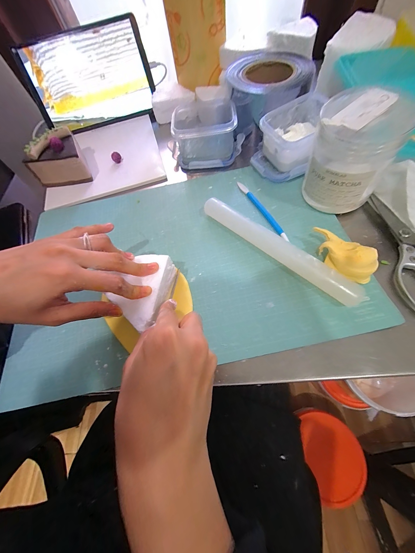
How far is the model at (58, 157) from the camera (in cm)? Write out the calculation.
Edges: (47, 129), (74, 184)
True size ≈ 10.5 cm
Size in the image = √((74 − 47)² + (184 − 129)²) = 61 px
Focal length ≈ 210 px
Depth = focal length × true size / size in the image = 210 × 10.5 / 61 = 36.1 cm
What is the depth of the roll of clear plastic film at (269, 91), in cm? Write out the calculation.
Edges: (237, 120), (314, 64)
True size ≈ 16.8 cm
Size in the image = √((314 − 237)² + (120 − 64)²) = 95 px
Depth = focal length × true size / size in the image = 210 × 16.8 / 95 = 37.1 cm
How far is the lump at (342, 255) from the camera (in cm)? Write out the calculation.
Edges: (314, 230), (378, 255)
True size ≈ 8.0 cm
Size in the image = √((378 − 314)² + (255 − 230)²) = 69 px
Depth = focal length × true size / size in the image = 210 × 8.0 / 69 = 24.3 cm
